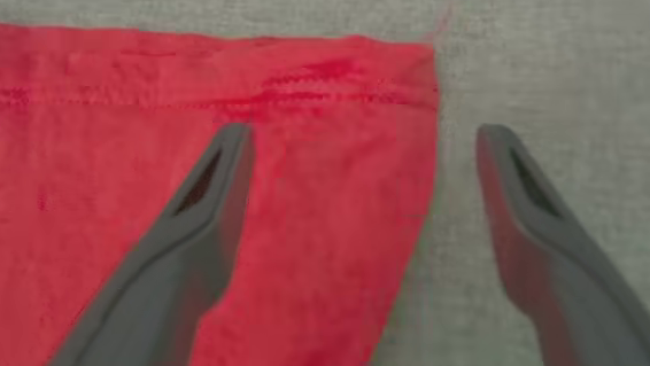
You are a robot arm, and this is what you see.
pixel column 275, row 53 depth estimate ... 19.5 centimetres
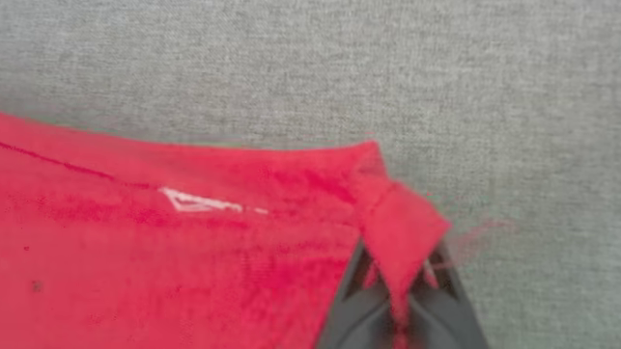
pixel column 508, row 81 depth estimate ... 14.1 centimetres
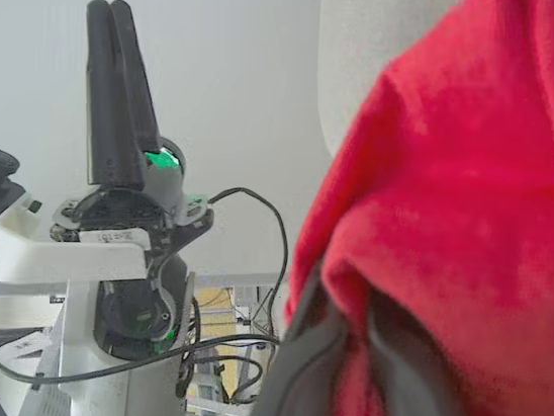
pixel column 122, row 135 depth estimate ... 25.4 centimetres
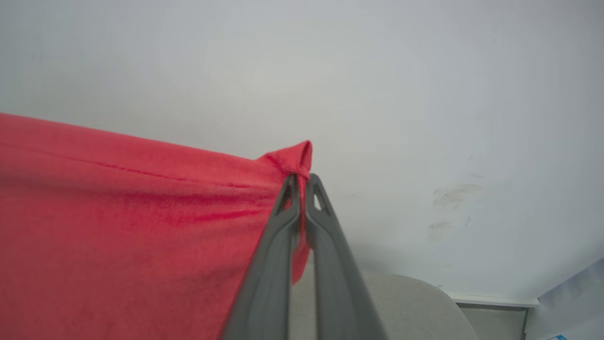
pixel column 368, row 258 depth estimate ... 56.8 centimetres
